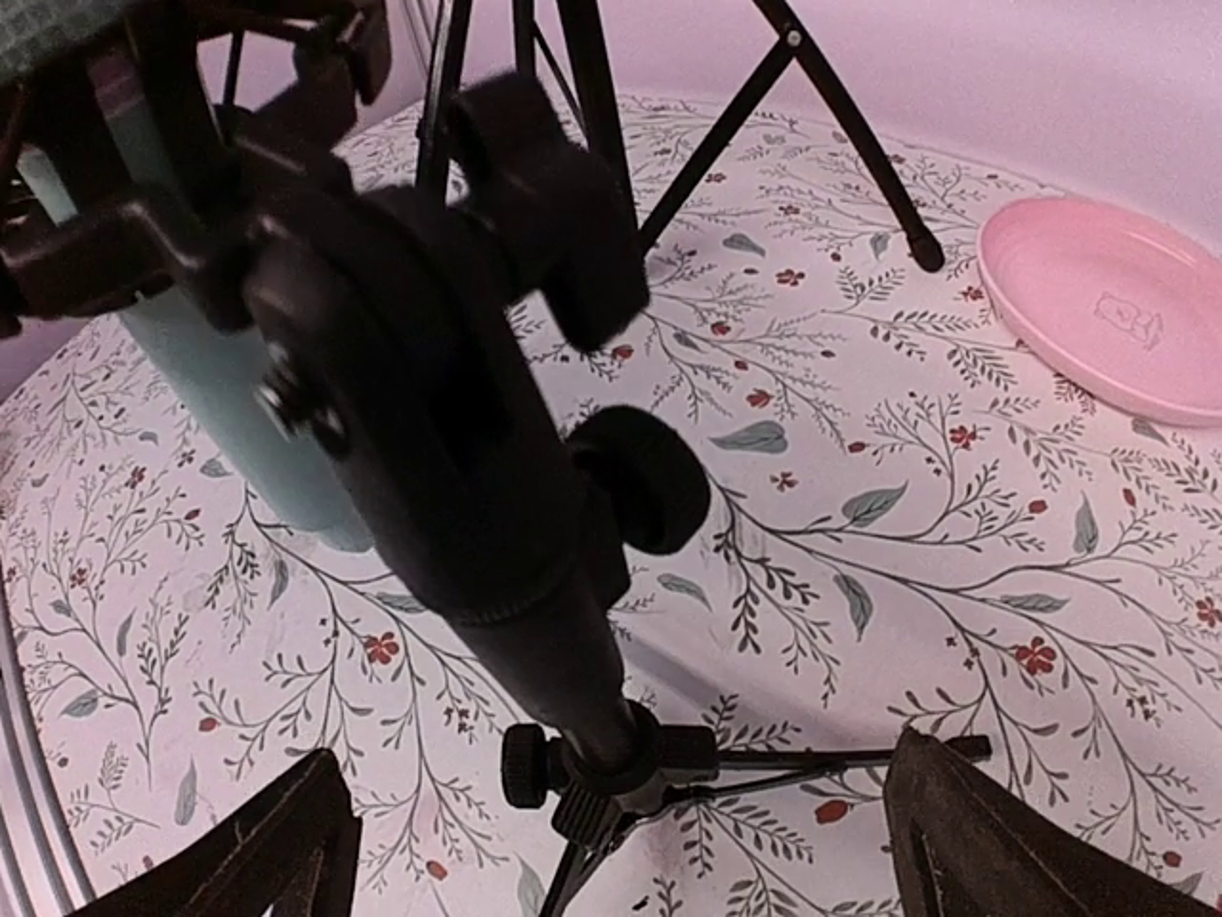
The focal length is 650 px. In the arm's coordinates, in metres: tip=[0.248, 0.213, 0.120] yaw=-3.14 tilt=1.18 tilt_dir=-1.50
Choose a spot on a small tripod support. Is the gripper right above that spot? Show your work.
Small tripod support: at (795, 46)
Spot straight below the gripper: (679, 860)
Error right in the picture ≈ 0.091 m
Error up in the picture ≈ 0.286 m
Picture right, in the arm's axes = (cos(yaw), sin(yaw)) = (cos(-3.14), sin(-3.14)) = (-1.000, -0.002)
Picture up, in the arm's axes = (-sin(yaw), cos(yaw)) = (0.002, -1.000)
Move = error right · picture right + error up · picture up = 0.091 · (-1.000, -0.002) + 0.286 · (0.002, -1.000) = (-0.090, -0.286) m
Goal = tip + move = (0.248, 0.213) + (-0.090, -0.286) = (0.158, -0.073) m
Distance to move = √((-0.090)² + (-0.286)²) = 0.300 m
Lined up (within 0.02 m)? 0.300 ≥ 0.02, so no
